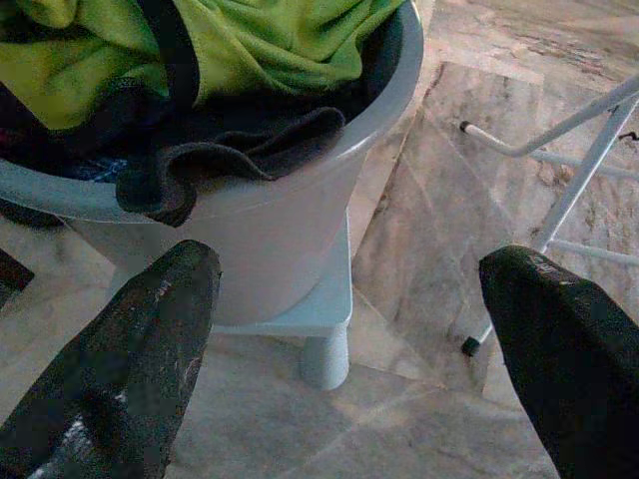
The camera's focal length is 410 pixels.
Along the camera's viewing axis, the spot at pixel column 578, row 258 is 85.6 centimetres out.
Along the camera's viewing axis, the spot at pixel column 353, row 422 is 67.0 centimetres out.
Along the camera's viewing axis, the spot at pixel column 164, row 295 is 7.2 centimetres out.
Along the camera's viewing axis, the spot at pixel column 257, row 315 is 43.2 centimetres out.
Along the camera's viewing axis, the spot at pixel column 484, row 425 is 68.2 centimetres out.
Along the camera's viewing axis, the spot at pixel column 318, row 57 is 25.7 centimetres out.
